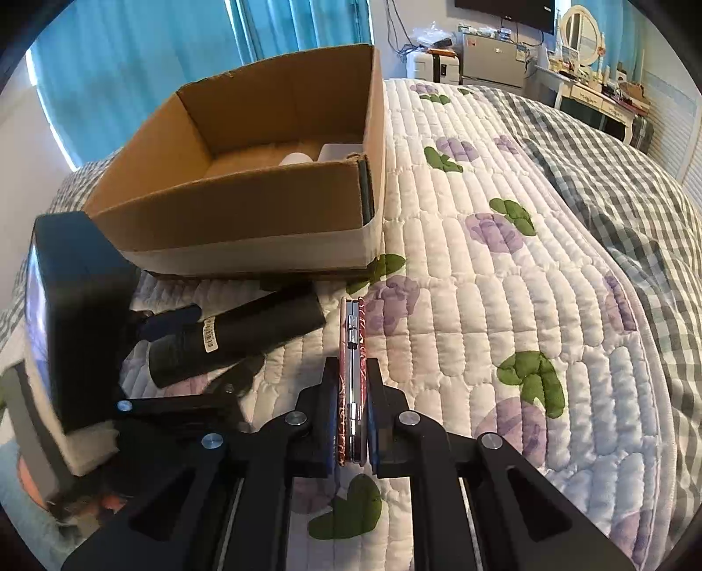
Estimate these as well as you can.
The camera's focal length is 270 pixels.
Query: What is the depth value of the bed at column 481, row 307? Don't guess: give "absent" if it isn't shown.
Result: 14.1 cm
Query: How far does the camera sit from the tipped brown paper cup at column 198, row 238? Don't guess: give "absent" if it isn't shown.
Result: absent
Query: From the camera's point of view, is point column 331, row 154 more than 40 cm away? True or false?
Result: false
